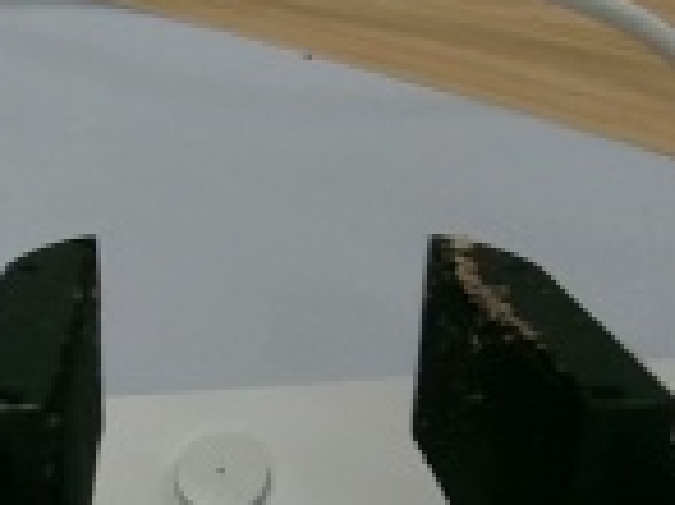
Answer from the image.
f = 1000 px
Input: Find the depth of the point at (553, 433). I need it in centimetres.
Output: 8.0 cm
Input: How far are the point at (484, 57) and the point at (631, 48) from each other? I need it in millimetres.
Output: 42 mm
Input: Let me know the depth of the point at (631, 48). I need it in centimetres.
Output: 30.5 cm
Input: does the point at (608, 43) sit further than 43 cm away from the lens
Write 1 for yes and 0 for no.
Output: 0
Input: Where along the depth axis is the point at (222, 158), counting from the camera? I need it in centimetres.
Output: 24.1 cm
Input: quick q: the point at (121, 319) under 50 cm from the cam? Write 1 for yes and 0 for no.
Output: 1
